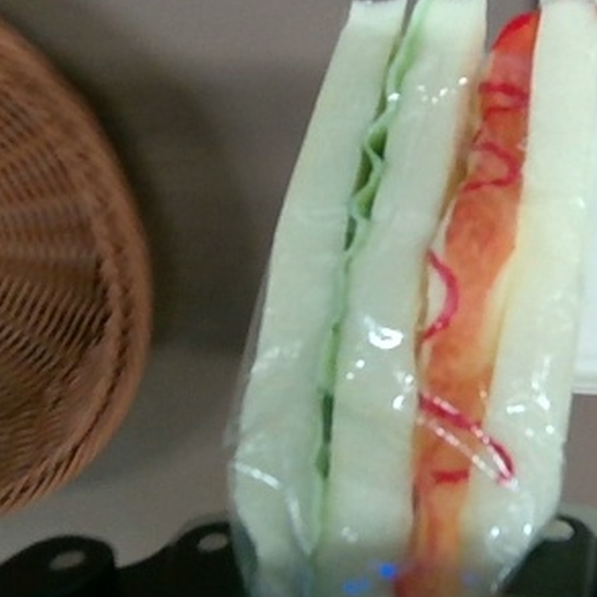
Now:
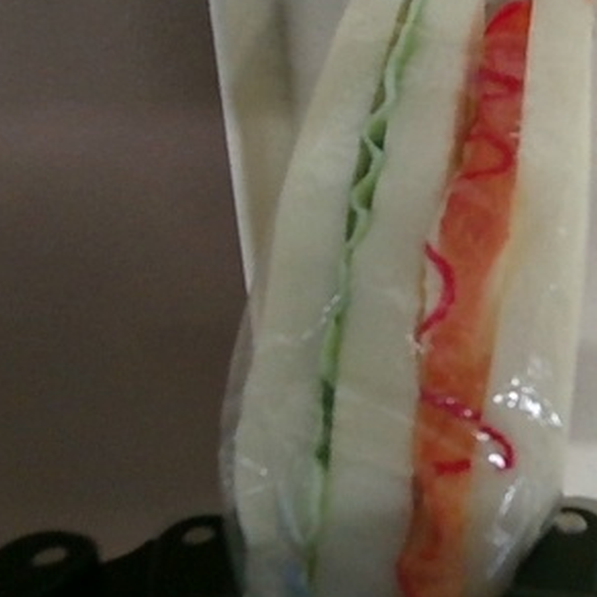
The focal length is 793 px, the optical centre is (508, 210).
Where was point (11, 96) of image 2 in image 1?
hidden
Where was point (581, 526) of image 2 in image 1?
on the gripper
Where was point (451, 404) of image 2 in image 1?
moved
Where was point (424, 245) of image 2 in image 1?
moved
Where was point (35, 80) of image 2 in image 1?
hidden
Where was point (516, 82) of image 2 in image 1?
moved
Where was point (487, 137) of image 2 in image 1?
moved
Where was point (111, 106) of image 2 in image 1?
hidden
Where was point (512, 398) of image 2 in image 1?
moved
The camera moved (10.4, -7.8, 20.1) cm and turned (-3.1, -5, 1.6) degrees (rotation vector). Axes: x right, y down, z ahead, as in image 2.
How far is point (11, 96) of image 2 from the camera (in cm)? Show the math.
Same point in image 1: hidden, so can't triangulate
Estimated depth: about 18.3 cm
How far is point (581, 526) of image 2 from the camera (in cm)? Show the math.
Same point in image 1: it moves with the camera, so can't triangulate
Estimated depth: about 11.9 cm
